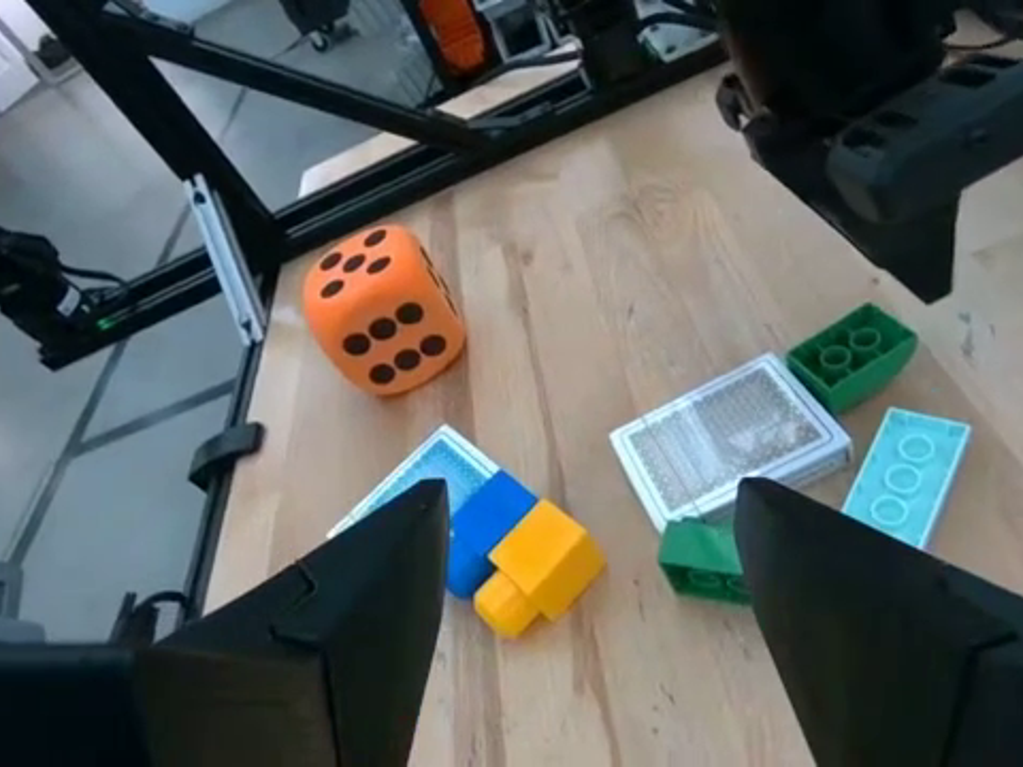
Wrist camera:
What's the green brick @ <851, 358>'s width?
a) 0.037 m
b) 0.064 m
a
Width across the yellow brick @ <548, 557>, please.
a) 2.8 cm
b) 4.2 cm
b
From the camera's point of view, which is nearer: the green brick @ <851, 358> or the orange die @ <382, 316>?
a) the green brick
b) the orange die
a
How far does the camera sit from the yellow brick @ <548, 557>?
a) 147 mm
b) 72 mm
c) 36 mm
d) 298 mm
d
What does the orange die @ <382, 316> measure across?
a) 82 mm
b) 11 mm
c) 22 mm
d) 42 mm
a
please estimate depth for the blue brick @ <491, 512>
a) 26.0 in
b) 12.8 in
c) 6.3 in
b
